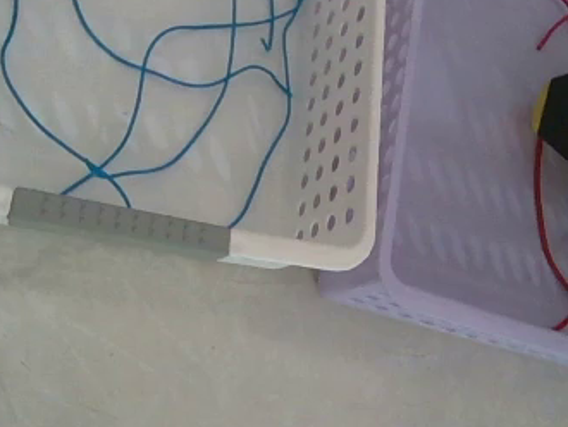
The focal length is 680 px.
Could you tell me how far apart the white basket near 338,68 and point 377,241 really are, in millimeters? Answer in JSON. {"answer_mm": 101}
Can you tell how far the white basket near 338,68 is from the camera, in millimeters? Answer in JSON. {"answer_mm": 346}
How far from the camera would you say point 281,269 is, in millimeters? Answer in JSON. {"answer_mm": 359}
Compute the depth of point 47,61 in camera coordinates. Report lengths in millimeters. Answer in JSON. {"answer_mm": 331}
